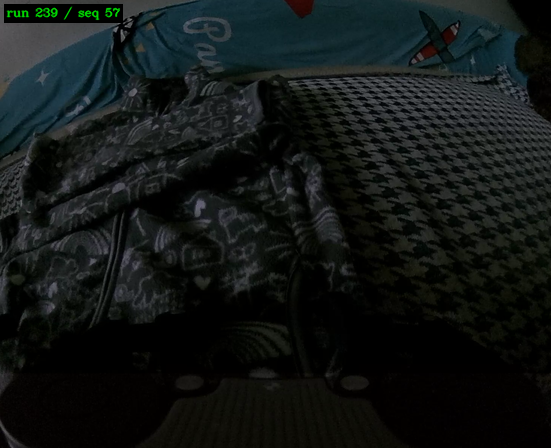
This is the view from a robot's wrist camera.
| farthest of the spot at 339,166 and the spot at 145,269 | the spot at 339,166 |
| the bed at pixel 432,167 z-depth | 10 inches |
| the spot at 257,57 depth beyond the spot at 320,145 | 6 inches |
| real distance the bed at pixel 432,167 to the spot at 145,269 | 11 inches |
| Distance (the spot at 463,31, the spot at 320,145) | 23 inches |
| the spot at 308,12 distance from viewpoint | 16 inches |
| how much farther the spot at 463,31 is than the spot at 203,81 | 3 inches |
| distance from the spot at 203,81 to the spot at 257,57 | 5 inches |
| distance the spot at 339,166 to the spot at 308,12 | 14 inches |
